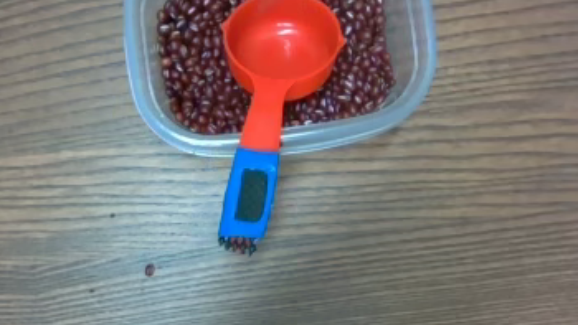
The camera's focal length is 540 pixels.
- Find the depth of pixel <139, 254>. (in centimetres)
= 34.1
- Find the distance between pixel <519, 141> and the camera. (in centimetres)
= 36.4
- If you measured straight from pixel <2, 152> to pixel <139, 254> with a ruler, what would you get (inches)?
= 4.5
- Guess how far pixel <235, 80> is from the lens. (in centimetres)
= 31.6
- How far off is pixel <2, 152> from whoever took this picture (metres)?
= 0.341
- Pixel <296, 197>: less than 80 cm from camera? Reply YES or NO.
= YES
